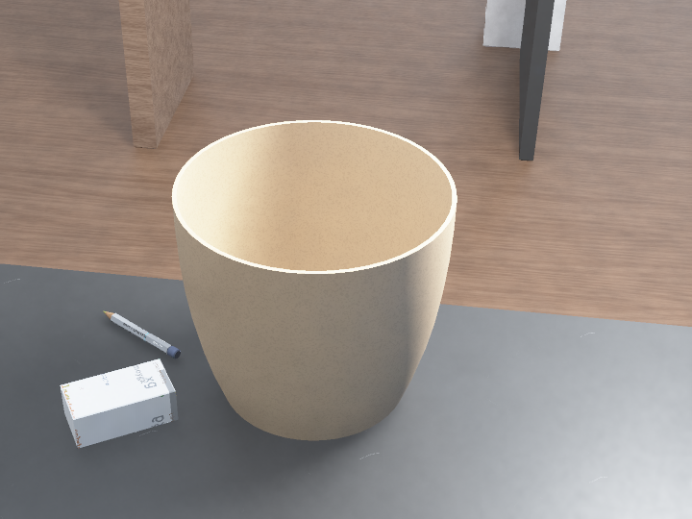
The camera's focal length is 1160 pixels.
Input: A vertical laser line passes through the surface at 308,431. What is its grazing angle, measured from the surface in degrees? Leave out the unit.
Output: 18
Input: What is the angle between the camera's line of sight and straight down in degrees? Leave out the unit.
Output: 54
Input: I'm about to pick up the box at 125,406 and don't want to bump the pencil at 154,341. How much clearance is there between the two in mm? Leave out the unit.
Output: 37
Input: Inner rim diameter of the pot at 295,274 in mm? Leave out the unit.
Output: 223
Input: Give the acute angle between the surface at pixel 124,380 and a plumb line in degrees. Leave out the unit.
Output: 90
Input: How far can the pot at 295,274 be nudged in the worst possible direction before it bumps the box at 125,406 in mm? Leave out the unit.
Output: 36
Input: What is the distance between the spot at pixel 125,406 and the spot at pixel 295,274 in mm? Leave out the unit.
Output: 223
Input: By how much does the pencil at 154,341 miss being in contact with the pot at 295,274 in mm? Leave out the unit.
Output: 39
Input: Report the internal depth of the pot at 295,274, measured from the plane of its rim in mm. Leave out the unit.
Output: 195
